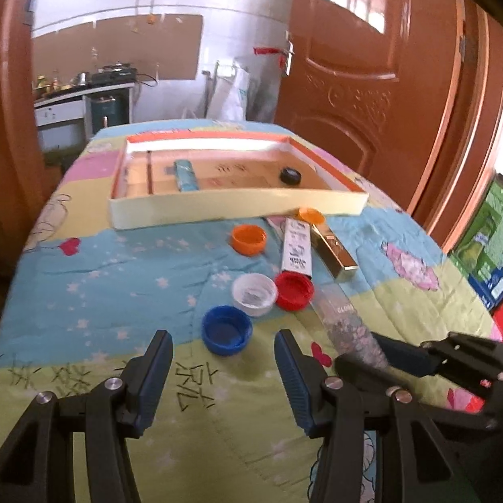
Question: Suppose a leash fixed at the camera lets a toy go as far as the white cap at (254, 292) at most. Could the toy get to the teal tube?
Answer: no

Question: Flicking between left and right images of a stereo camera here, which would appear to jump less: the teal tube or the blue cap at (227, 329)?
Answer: the teal tube

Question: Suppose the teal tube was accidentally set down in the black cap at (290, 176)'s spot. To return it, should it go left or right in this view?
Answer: left

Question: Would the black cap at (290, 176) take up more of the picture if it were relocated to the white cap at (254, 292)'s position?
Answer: yes

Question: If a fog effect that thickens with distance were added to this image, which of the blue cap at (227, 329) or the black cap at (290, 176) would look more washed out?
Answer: the black cap

